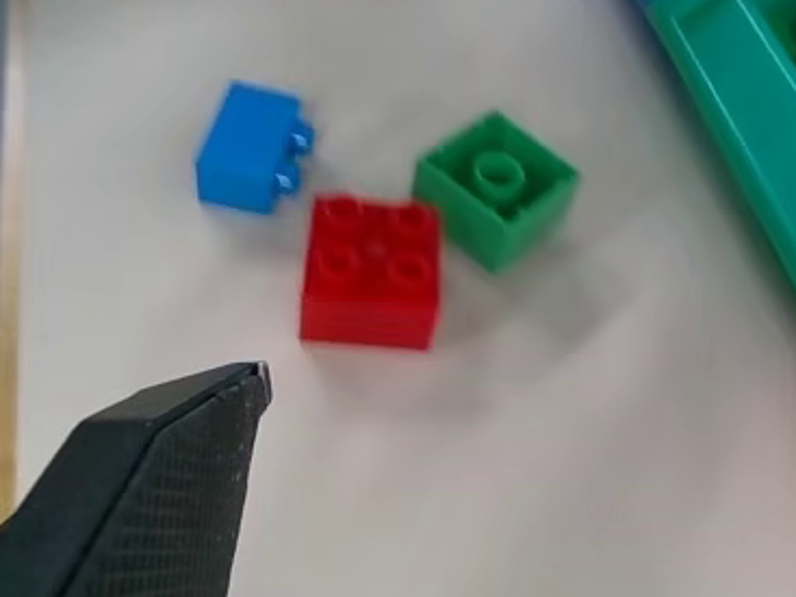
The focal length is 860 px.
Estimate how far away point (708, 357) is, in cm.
22.5
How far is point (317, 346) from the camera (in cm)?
20.1
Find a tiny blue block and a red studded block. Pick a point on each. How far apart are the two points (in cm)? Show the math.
Tiny blue block: at (261, 140), depth ≈ 21.4 cm
Red studded block: at (371, 285), depth ≈ 19.4 cm
Difference across the image ≈ 4.9 cm
Depth difference = 21.4 − 19.4 = 2.0 cm
Total distance = √(difference across the image² + depth difference²) = √(4.9² + 2.0²) = 5.3 cm
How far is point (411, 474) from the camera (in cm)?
18.7
